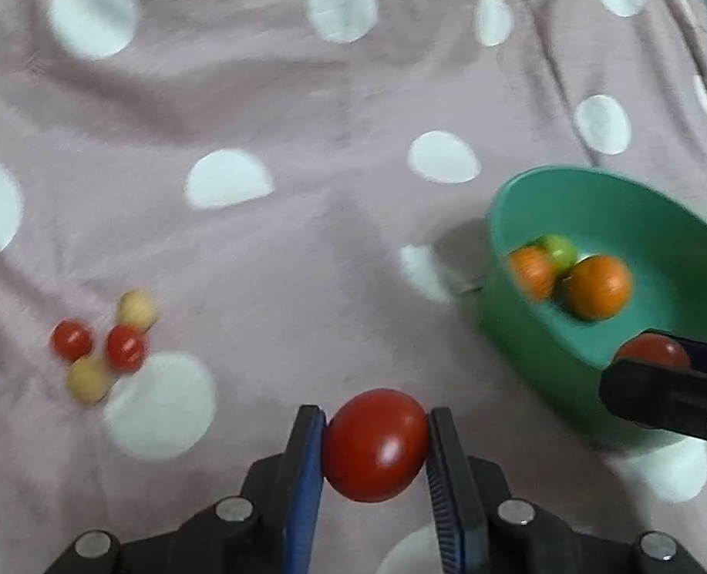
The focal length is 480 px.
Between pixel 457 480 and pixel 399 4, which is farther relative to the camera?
pixel 399 4

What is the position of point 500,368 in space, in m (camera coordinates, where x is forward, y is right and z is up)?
(0.238, 0.077, -0.043)

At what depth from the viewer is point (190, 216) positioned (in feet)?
1.072

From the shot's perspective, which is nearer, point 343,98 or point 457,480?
point 457,480

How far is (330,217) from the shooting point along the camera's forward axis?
13.01 inches

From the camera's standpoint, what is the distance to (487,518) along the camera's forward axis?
7.5 cm

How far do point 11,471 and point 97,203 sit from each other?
0.633 ft

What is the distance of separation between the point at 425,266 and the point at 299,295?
82 mm

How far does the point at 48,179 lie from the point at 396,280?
0.835 ft

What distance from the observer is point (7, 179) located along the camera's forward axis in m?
0.256

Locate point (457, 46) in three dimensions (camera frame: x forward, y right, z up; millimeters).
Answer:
(439, 105, 251)

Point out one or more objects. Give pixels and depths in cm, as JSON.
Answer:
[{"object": "red tomato", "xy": [376, 448], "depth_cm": 10.4}, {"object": "pink dotted cloth", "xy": [226, 108], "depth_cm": 34.5}]

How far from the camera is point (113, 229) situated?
30.1cm

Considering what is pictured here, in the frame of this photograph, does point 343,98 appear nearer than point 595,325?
No

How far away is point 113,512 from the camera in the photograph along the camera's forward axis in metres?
0.203

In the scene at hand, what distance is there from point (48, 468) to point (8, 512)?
0.042 metres

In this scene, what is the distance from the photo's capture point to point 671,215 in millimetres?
297

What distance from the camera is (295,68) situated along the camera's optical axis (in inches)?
14.07
